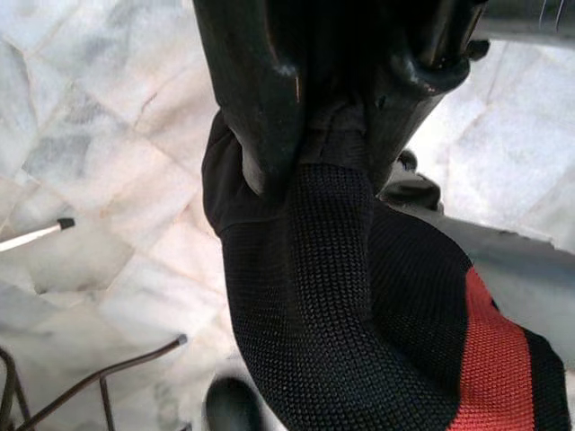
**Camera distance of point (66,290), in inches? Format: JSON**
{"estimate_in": 37.0}

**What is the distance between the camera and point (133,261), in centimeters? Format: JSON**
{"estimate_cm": 90.9}

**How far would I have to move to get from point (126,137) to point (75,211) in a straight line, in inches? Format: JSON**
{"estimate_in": 9.0}

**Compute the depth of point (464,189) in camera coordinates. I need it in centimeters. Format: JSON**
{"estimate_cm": 86.2}

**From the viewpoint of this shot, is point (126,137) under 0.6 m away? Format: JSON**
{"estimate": false}

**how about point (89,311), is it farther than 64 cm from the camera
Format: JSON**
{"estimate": true}

